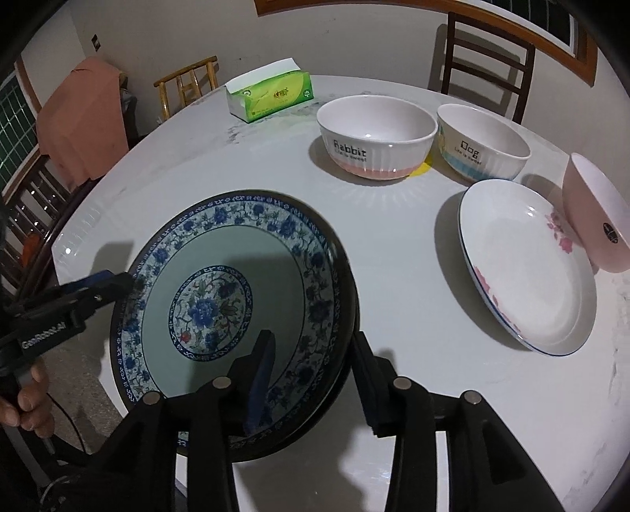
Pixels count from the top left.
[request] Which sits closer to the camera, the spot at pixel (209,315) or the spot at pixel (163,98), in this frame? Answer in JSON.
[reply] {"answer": "spot at pixel (209,315)"}
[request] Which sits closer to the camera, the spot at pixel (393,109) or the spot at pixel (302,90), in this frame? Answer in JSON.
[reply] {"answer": "spot at pixel (393,109)"}
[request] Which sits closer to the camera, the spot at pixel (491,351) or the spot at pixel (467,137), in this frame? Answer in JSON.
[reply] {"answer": "spot at pixel (491,351)"}
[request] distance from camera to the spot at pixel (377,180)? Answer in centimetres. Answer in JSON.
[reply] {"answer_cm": 22.2}
